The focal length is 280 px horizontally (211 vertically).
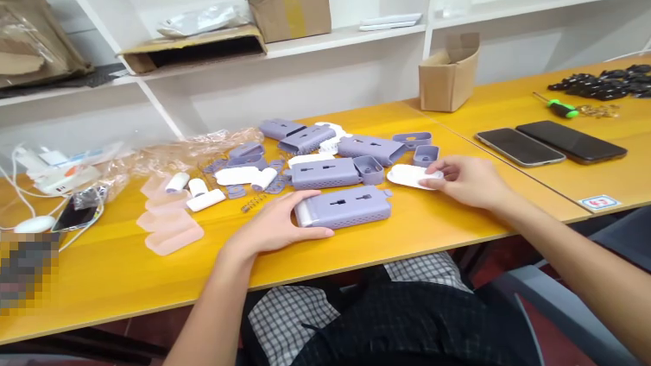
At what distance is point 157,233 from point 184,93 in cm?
72.8

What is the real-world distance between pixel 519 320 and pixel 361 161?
0.450 metres

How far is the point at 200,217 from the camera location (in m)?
0.473

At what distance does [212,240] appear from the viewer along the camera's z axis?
427mm

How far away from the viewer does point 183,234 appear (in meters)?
0.424

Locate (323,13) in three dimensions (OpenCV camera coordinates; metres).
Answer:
(-0.007, -0.613, 0.753)

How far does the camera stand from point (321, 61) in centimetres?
101.5

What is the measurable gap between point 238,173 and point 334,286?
14.88 inches

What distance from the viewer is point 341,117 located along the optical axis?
754 millimetres

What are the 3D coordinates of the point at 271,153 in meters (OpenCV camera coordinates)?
(-0.125, -0.088, 0.632)

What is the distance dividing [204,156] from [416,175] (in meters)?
0.461

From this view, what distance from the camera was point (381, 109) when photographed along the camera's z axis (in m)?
0.772

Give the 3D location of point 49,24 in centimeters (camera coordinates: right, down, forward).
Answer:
(-62.2, -47.4, 59.5)

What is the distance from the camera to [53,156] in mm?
676

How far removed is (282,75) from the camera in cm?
104.0

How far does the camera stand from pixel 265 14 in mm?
729

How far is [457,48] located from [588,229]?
0.682 metres

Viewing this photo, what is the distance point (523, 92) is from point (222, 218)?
33.84 inches
